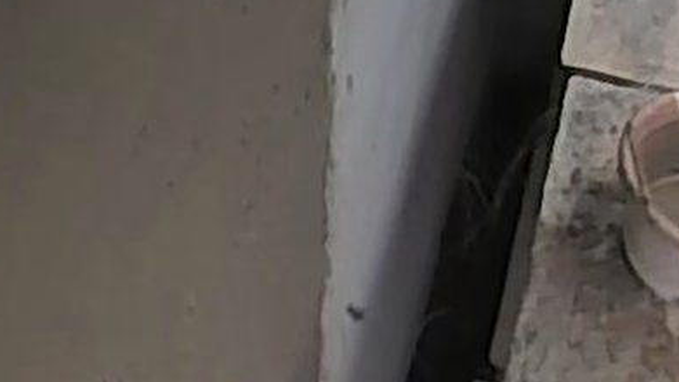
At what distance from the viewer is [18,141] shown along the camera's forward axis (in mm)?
561

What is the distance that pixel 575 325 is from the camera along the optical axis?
4.644ft

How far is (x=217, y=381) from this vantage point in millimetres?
1065

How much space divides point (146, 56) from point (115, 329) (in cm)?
17.5

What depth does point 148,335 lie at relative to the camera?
0.850 m

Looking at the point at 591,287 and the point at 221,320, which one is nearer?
the point at 221,320

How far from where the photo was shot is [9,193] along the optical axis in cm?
56.8

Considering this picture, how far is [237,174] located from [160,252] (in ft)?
0.466

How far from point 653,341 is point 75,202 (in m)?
0.919

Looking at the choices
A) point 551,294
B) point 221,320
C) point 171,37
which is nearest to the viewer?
point 171,37

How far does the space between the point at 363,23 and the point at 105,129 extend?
3.382ft

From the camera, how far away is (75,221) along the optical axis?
0.654m

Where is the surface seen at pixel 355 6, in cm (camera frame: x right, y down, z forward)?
(2.0, -23.8, 165.2)

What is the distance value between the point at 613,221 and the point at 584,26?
0.318 metres

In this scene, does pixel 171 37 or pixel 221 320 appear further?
pixel 221 320

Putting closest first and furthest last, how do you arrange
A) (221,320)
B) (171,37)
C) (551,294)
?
(171,37)
(221,320)
(551,294)

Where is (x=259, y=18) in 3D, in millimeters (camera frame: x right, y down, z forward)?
(-58, -125, 925)

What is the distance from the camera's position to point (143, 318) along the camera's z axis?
0.822 meters

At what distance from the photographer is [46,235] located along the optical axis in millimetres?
620

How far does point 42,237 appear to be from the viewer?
61.5 centimetres

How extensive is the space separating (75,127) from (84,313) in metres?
0.129

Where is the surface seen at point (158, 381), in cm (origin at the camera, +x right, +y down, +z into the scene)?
(-12.6, 13.3, 89.9)

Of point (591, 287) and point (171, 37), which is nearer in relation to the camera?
point (171, 37)
